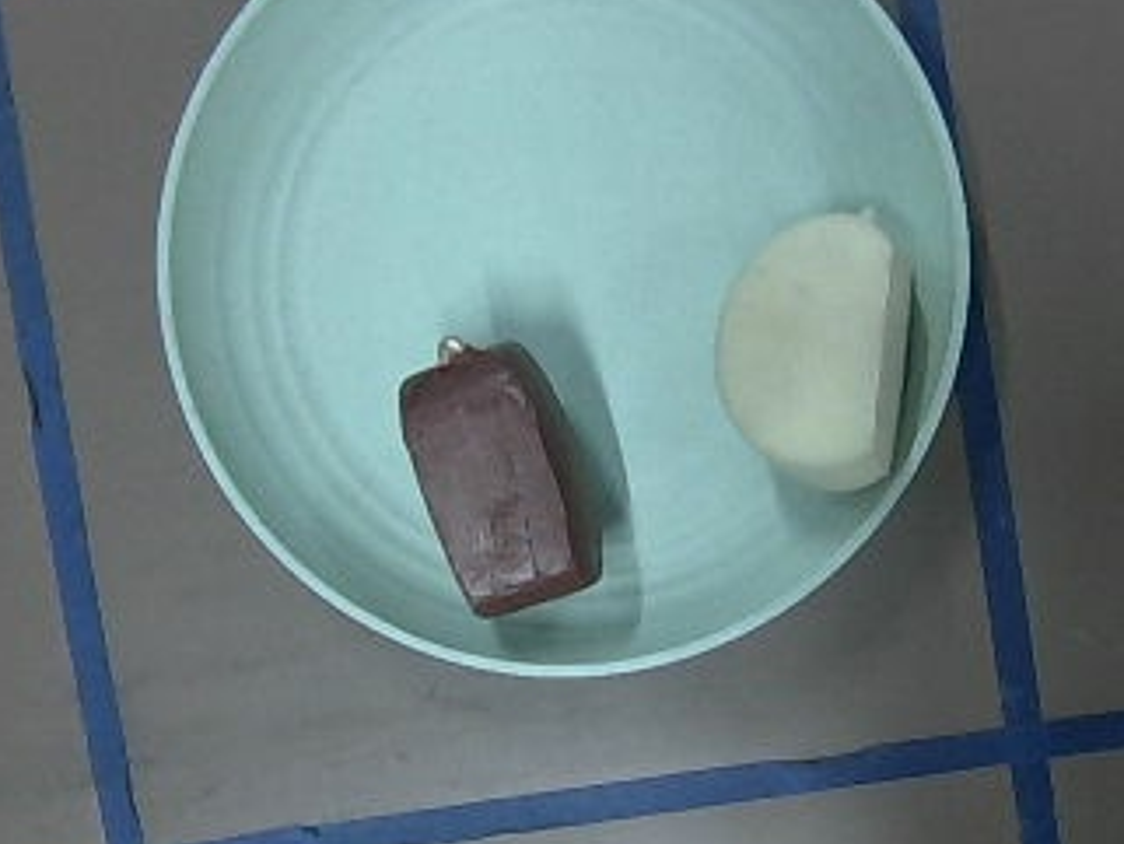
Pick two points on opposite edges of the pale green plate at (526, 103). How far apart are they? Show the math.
Real size ≈ 20.1 cm
Edge pixels: (159, 264), (968, 264)
Size in the image = 968 − 159 = 809 px
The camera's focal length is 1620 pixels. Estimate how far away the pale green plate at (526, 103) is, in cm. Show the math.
Distance from the camera = focal length × real size ÷ size in the image = 1620 × 20.1 ÷ 809 = 40.2 cm
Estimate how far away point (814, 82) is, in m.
0.410
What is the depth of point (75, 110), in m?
0.426
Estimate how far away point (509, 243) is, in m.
0.420
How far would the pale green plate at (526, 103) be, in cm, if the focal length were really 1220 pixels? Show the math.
Distance from the camera = focal length × real size ÷ size in the image = 1220 × 20.1 ÷ 809 = 30.3 cm
